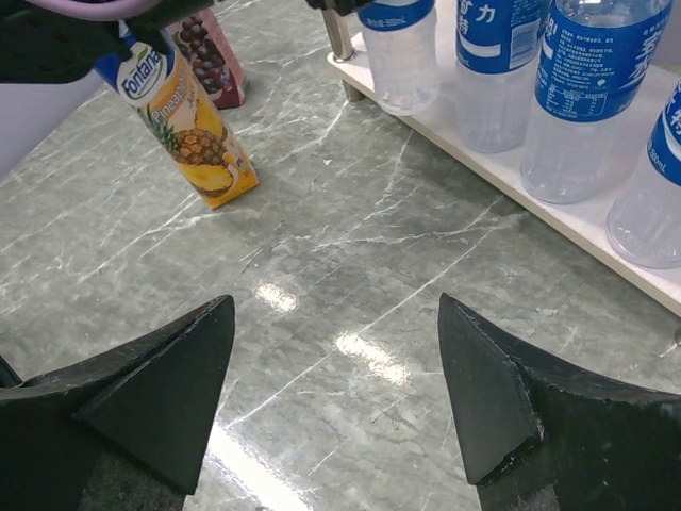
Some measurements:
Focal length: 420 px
Distance of the pineapple carton at (192, 128) from camera < 90 cm?
Answer: yes
Which one is more distant from the lens: point (147, 493) or point (463, 238)?
Answer: point (463, 238)
What's the camera depth reading for point (624, 32) in centimeters?
Answer: 22.7 cm
Estimate the camera's range to point (563, 67). Answer in centimeters.
Answer: 25.5 cm
